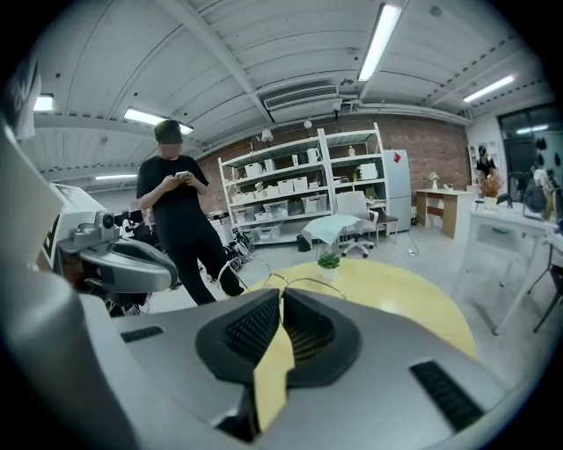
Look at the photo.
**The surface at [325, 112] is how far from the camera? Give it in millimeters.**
2104 millimeters

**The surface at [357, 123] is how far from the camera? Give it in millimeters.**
2180 millimeters

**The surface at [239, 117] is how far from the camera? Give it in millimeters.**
2338 millimeters

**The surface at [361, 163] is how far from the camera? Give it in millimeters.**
2272 millimeters

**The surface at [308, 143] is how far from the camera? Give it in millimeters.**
2087 millimeters

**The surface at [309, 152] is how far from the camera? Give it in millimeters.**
2065 millimeters

